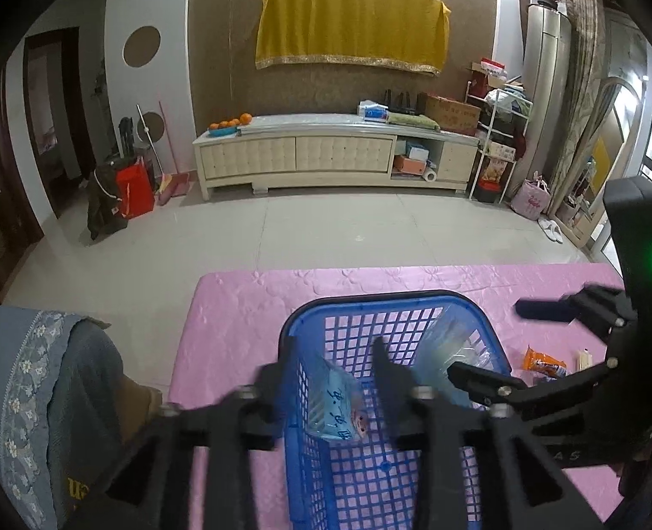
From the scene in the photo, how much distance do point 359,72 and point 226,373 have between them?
5.727ft

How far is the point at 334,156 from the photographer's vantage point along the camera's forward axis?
1391 millimetres

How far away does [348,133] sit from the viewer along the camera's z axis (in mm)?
1299

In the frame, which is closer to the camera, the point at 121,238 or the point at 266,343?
the point at 266,343

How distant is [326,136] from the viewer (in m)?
1.298

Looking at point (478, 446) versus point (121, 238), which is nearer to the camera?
point (478, 446)

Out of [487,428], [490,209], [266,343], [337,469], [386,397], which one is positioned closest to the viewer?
[487,428]

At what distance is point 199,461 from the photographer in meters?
0.206

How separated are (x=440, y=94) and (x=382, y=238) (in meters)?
1.219

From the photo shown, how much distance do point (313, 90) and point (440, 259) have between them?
1283mm

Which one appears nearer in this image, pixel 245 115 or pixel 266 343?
pixel 266 343

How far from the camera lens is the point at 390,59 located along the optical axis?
1.209 metres

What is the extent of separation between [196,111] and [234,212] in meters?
0.843

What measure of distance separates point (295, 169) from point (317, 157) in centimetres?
14.5

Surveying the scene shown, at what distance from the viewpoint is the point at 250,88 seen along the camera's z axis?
135.2cm

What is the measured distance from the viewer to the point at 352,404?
8.80 inches

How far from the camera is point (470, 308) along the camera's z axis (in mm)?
215

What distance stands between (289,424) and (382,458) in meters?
0.155

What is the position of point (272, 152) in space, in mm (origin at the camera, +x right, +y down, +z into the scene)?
(-297, -619, 1331)

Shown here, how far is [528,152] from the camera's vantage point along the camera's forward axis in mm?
1305

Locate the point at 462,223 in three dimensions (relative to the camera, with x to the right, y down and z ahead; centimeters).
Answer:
(79.1, -25.0, 136.7)

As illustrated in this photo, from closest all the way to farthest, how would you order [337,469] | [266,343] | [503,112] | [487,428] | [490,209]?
[487,428], [337,469], [266,343], [503,112], [490,209]

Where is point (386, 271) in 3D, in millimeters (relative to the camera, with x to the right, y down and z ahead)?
(103, 11, 437)
